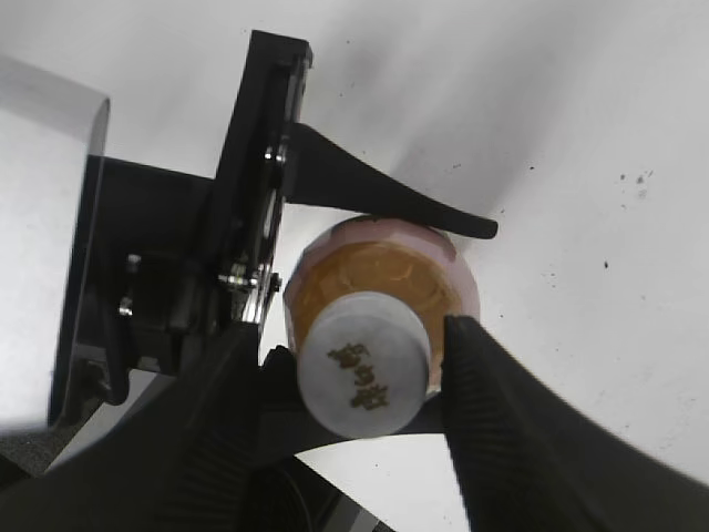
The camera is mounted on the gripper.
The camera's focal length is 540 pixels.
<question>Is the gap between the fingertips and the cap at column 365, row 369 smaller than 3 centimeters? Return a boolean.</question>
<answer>true</answer>
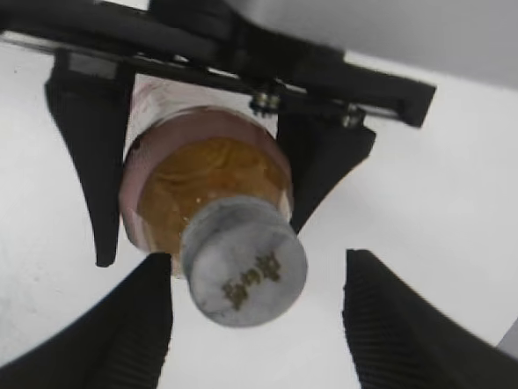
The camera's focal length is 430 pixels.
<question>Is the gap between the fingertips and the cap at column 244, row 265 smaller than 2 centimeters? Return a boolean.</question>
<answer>false</answer>
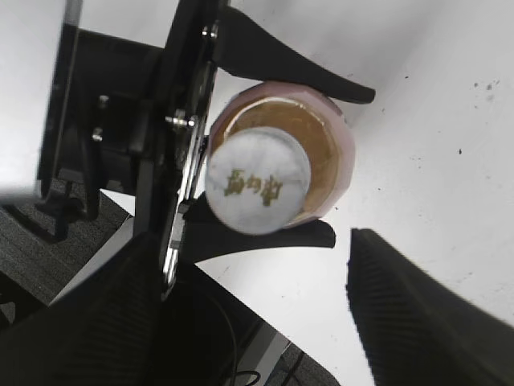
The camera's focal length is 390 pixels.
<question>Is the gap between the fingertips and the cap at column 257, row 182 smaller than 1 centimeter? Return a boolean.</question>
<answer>false</answer>
